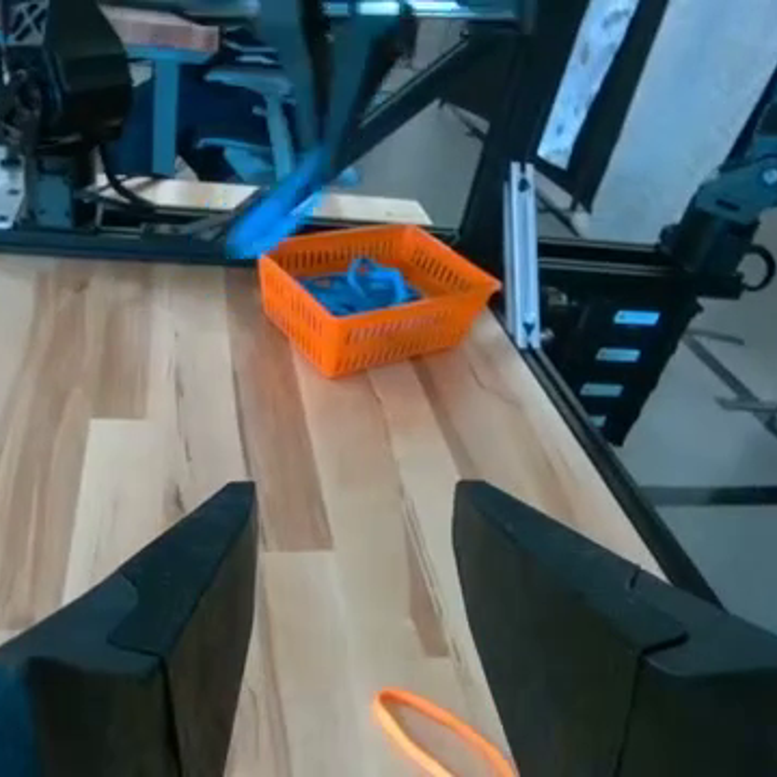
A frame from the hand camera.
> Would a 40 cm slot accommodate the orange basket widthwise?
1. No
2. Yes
2
